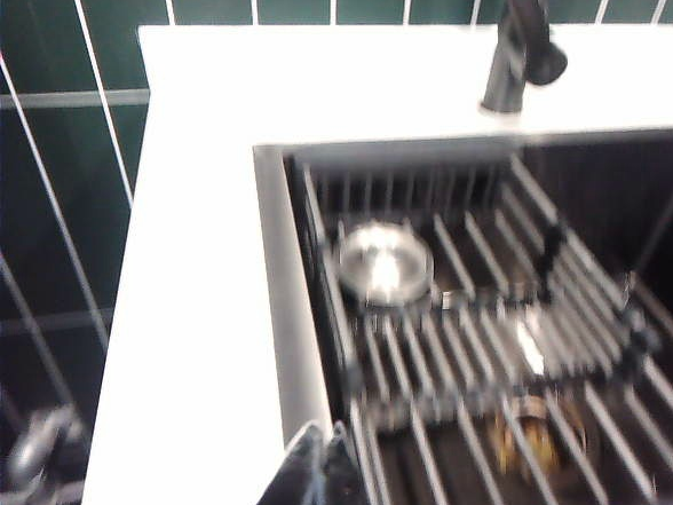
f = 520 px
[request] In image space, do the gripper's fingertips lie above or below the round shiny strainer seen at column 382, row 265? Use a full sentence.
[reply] The gripper's fingertips appear below the round shiny strainer seen at column 382, row 265 in the picture.
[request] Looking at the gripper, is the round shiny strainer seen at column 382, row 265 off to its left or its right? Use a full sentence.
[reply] In this image, the round shiny strainer seen at column 382, row 265 sits on the gripper's right.
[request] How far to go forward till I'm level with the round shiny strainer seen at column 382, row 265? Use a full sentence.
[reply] Moving straight along its axis, the tool tip reaches the level of the round shiny strainer seen at column 382, row 265 after 30.0 cm.
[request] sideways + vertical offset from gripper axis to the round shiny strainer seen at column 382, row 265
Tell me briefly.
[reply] Go 1.2 cm right and 14.9 cm down.
